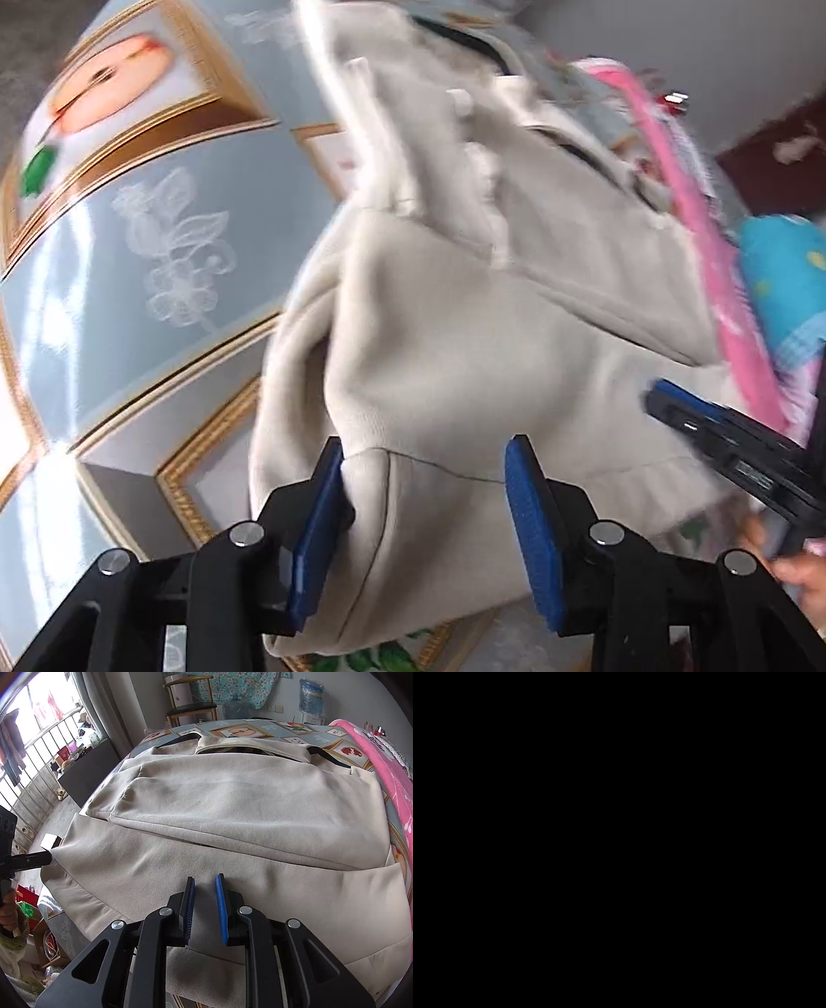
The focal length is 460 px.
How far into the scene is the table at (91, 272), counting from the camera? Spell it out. twelve centimetres
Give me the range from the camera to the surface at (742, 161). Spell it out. two hundred forty centimetres
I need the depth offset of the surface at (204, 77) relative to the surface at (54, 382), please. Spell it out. six centimetres
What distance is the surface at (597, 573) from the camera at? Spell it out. seven centimetres
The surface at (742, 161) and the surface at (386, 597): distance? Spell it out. three hundred forty-seven centimetres
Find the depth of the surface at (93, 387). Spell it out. eleven centimetres
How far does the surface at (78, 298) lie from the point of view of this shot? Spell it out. eleven centimetres
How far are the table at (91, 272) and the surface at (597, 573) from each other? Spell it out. fifteen centimetres
